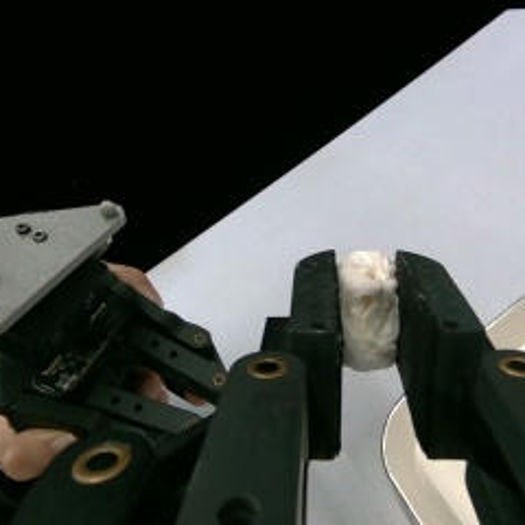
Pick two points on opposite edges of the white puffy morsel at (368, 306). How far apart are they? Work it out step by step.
True size ~ 2.5 cm
Endpoints: (365, 251), (373, 367)
Size in the image = sqrt((373 - 365)**2 + (367 - 251)**2) = 116 px
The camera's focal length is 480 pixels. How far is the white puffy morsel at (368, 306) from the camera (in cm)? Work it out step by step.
Distance from the camera = focal length * true size / size in the image = 480 * 2.5 / 116 = 10.3 cm
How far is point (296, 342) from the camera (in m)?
0.076
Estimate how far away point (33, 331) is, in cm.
16.1
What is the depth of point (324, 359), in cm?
7.7
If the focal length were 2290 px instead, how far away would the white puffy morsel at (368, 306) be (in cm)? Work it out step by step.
Distance from the camera = focal length * true size / size in the image = 2290 * 2.5 / 116 = 49.4 cm
